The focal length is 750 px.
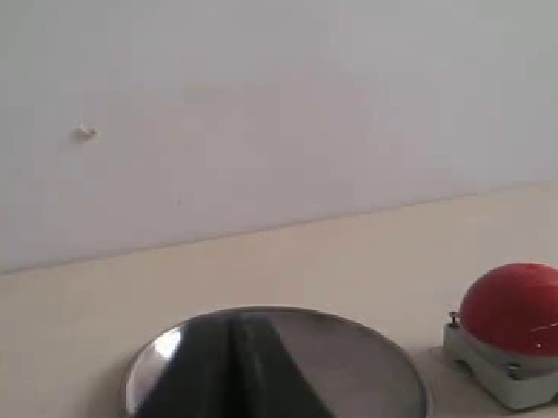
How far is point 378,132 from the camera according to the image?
2.616 ft

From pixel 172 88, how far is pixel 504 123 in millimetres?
391

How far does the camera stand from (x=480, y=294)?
53.8cm

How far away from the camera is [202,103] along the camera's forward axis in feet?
2.30

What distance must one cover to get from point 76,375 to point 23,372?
0.127ft

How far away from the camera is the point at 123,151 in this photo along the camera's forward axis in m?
0.69

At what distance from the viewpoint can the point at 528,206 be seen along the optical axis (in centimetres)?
85.5

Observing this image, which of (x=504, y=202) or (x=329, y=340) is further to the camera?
(x=504, y=202)

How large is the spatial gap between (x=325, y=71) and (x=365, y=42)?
4.9 centimetres

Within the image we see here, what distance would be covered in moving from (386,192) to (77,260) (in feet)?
1.11

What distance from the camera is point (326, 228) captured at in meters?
0.79

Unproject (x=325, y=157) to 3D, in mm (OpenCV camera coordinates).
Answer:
(47, -53, 782)

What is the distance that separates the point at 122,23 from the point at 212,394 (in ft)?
1.94

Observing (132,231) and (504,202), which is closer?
(132,231)

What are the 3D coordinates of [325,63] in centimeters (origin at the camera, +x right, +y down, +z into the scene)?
(4.5, -14.2, 73.7)

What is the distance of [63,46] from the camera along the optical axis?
2.061ft

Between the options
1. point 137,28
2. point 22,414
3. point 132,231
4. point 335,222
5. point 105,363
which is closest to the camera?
point 22,414

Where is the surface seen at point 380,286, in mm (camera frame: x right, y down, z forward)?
(88, 67, 671)

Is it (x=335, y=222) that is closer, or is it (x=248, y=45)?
(x=248, y=45)

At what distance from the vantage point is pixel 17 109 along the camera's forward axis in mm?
633

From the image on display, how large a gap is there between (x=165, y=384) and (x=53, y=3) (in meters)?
0.58

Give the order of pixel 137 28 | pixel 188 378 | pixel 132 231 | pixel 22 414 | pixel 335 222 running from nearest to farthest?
pixel 188 378
pixel 22 414
pixel 137 28
pixel 132 231
pixel 335 222

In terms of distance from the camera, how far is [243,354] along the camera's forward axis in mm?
102
